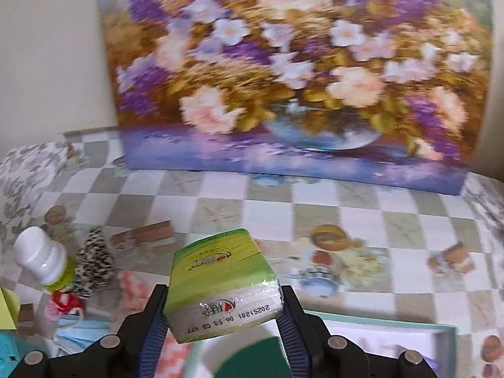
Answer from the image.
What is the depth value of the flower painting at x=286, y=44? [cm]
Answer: ~27.3 cm
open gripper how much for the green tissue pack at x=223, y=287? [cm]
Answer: ~4.6 cm
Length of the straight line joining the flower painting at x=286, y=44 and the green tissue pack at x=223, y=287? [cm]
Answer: ~30.9 cm
